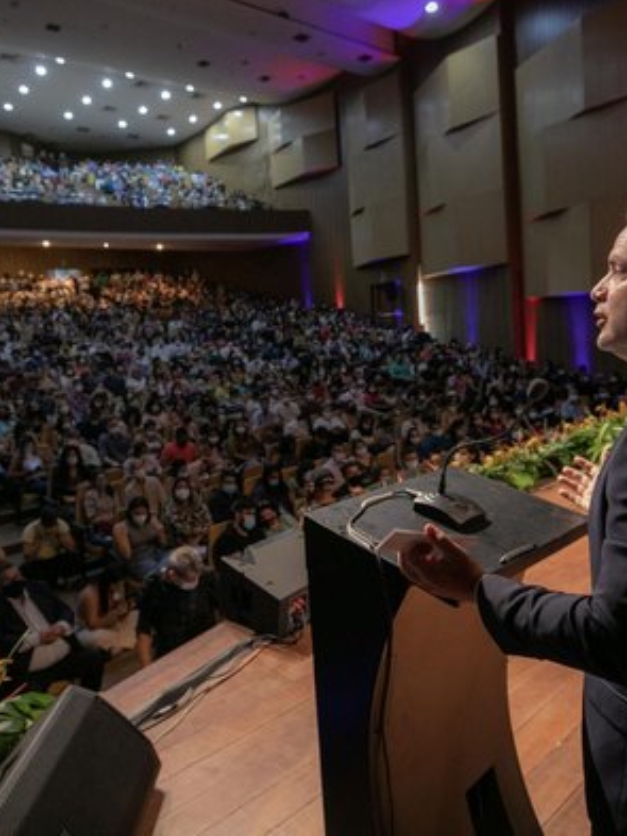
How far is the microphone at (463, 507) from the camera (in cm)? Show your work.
Opposite edges: (544, 379), (441, 522)
True span parallel to the image plane ≈ 26.8 cm
Span in the image = √((544 - 441)² + (522 - 379)²) = 176 px
Focal length ≈ 690 px
Depth = focal length · true span / span in the image = 690 · 26.8 / 176 = 105.1 cm
